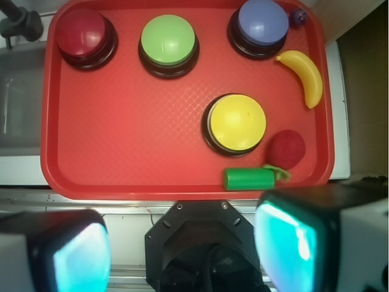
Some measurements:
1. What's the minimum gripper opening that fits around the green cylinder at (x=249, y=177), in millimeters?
About 27 mm.
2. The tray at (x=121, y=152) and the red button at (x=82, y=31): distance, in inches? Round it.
About 7 in.
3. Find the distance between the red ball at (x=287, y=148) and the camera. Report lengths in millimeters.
About 254 mm.
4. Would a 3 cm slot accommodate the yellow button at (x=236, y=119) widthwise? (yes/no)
No.
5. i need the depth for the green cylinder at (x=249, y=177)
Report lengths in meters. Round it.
About 0.25 m.
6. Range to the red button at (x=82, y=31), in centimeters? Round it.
About 26 cm.
